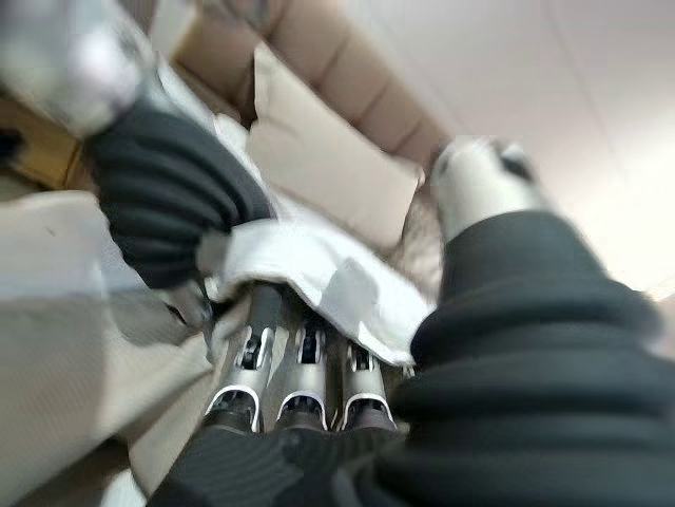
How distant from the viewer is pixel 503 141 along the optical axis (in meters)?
1.45

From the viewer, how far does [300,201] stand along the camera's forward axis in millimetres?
910
